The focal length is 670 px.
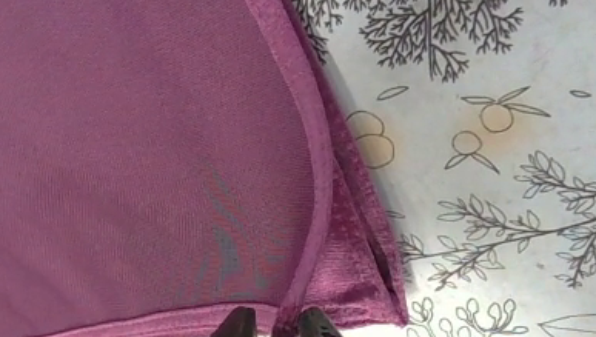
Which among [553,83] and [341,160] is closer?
[553,83]

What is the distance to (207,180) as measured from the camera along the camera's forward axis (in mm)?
188

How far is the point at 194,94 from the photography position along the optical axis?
174 millimetres

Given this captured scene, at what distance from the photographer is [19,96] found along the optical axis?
0.206m

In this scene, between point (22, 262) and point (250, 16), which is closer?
point (250, 16)

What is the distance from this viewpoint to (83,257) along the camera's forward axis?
236 mm

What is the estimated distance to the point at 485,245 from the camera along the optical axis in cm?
15.9

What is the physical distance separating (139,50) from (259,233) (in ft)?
0.194

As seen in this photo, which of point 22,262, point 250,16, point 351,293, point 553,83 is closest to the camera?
point 553,83

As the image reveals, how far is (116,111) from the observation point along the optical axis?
0.190m

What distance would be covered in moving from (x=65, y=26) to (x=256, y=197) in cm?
6.9

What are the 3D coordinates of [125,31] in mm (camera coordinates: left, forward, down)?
(44, 173, -35)

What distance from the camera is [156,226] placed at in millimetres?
209

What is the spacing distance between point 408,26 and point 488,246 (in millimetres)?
56

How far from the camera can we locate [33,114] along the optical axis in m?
0.207

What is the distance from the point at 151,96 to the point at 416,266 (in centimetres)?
8.4

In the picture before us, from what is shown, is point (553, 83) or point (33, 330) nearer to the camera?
point (553, 83)

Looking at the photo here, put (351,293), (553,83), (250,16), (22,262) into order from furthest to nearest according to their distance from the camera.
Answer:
(22,262) > (351,293) > (250,16) > (553,83)

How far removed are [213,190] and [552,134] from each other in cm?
9.2

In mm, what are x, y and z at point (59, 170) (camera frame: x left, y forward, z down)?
(78, 216, 1)

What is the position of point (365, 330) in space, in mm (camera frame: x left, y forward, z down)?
(-20, 191, 47)

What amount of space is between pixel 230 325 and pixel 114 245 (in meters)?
0.109

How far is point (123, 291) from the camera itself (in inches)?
9.25
